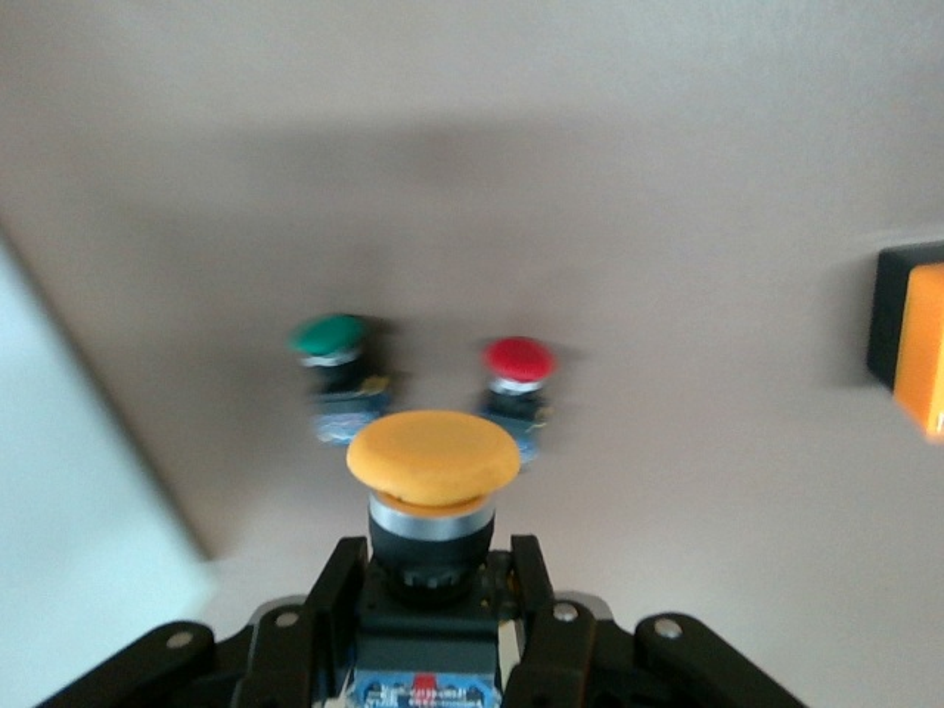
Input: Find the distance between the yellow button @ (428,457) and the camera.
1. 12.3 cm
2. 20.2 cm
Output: 1
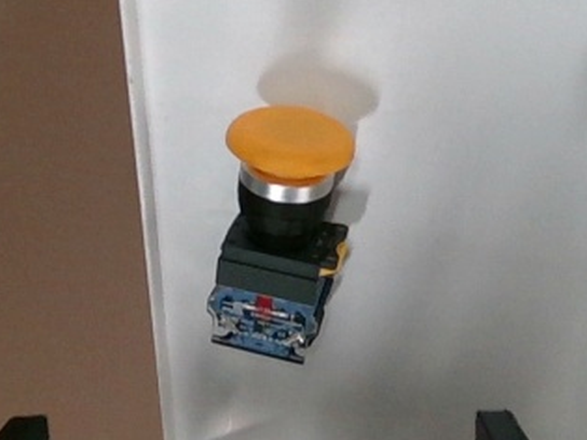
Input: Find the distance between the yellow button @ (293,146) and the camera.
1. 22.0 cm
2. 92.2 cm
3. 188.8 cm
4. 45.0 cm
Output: 1
